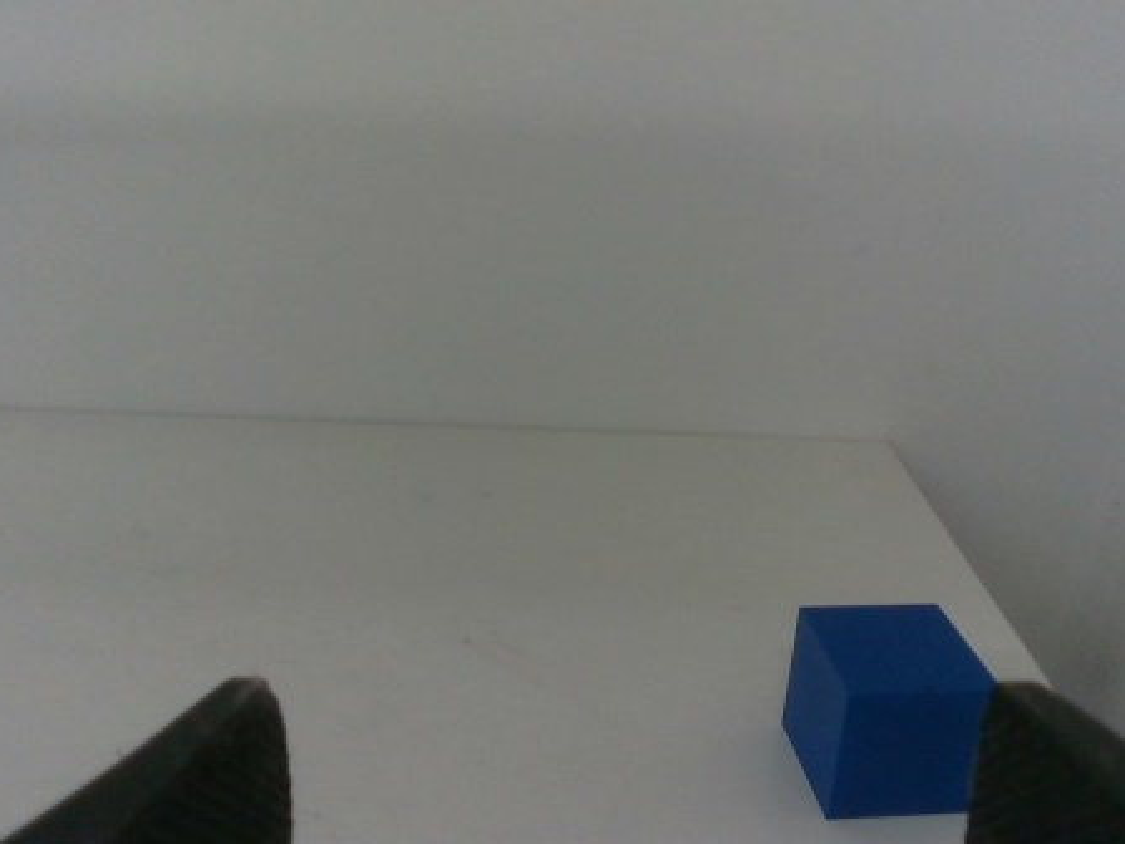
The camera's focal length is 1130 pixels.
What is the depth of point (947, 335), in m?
0.650
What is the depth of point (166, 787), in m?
0.090
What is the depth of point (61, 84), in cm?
59.0
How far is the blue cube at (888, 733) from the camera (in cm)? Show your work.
Actual size: about 6.9 cm
Edge pixels: (888, 606), (888, 815)
Apparent size = 815 - 606 = 209 px
Distance = focal length * actual size / apparent size = 1130 * 6.9 / 209 = 37.3 cm
